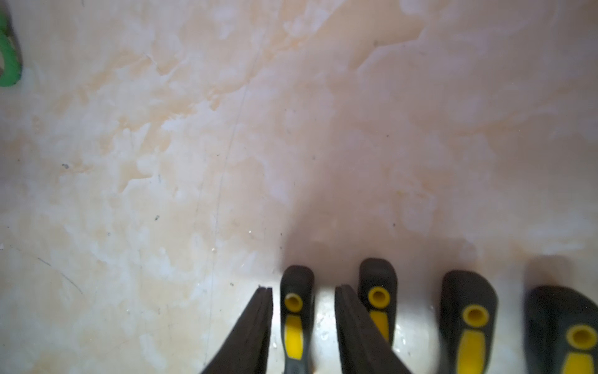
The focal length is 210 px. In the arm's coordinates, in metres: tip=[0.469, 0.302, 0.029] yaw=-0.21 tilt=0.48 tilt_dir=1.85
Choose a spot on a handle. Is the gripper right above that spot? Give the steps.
Handle: pixel (468, 296)
Spot straight below the gripper: (301, 303)
Offset right in the picture: about 0.064 m
Offset up in the picture: about 0.013 m
Picture right, in the arm's axes = (cos(yaw), sin(yaw)) = (cos(-0.21), sin(-0.21)) = (0.978, -0.208)
Picture up, in the arm's axes = (-sin(yaw), cos(yaw)) = (0.208, 0.978)
Move = offset right * picture right + offset up * picture up = 0.064 * (0.978, -0.208) + 0.013 * (0.208, 0.978) = (0.065, -0.001) m
Goal = tip + move = (0.469, 0.302) + (0.065, -0.001) = (0.534, 0.301) m
Length of the move = sqrt(0.065^2 + (-0.001)^2) = 0.065 m
Lined up (within 0.02 m)? 0.065 >= 0.02, so no
